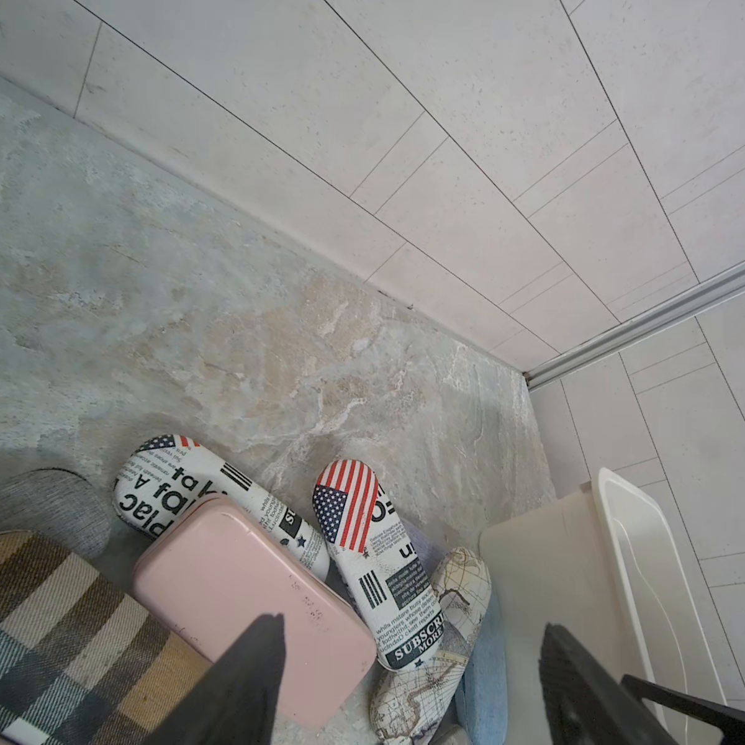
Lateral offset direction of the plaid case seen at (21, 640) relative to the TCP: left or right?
Left

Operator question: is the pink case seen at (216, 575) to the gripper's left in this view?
Yes

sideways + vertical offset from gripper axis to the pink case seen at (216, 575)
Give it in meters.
Left by 0.118m / down by 0.113m

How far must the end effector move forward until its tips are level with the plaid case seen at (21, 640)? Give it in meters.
Around 0.048m

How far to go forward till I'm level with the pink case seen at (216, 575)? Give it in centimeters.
Around 11.0cm

